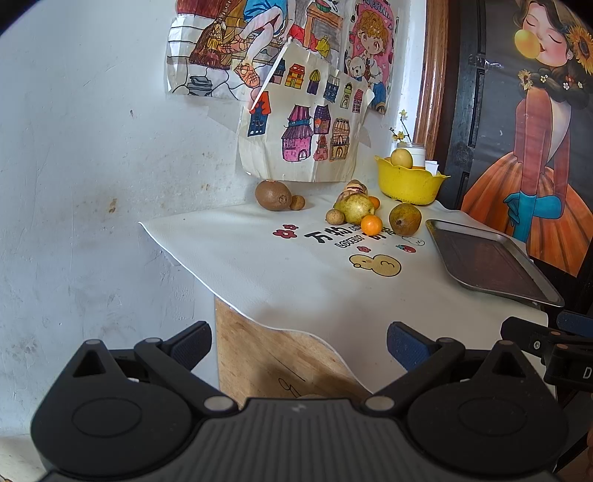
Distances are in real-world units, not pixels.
What's the straight distance from pixel (424,72) over to pixel (500,320)? Reply in plain English.
Just about 78.6 centimeters.
How far back from the lens is pixel (440,212)? Reply in plain English.
Depth: 67.0 centimeters.
Pixel (400,182): more than 100 centimeters from the lens or not? True or false?
False.
